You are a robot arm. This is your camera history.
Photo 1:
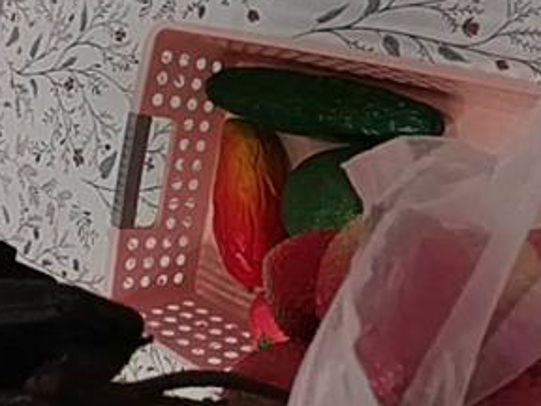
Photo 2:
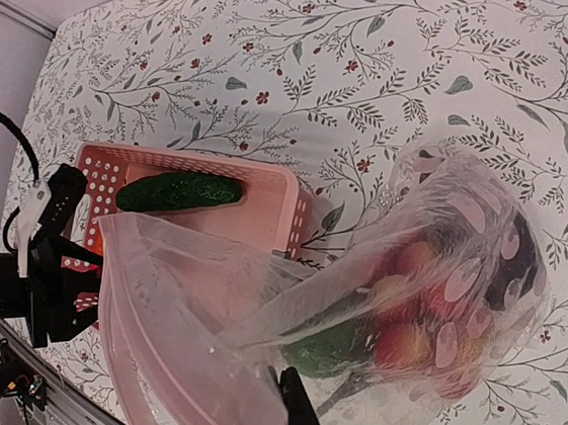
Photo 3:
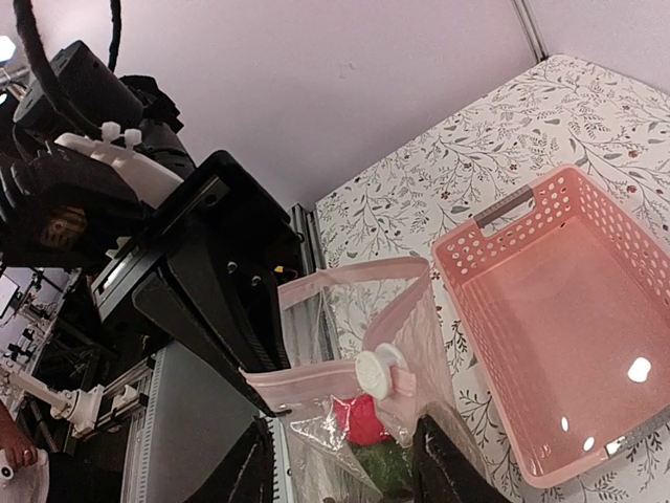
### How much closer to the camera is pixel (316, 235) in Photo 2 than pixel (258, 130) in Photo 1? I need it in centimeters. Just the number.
8.8

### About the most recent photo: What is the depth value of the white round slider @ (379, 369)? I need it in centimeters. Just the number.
10.4

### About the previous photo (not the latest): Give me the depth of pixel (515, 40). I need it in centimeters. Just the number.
28.2

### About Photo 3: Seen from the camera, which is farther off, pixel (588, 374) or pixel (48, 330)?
pixel (48, 330)

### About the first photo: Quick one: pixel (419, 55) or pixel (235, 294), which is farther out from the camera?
pixel (235, 294)

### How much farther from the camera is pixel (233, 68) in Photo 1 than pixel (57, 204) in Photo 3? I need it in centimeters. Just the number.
35.0

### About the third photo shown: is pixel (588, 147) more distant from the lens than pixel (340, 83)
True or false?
False

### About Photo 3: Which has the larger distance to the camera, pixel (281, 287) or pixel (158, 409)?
pixel (158, 409)

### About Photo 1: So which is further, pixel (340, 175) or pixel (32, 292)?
pixel (340, 175)

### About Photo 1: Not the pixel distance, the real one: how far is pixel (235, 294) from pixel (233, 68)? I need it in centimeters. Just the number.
16.3

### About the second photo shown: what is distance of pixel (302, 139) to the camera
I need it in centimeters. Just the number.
35.7

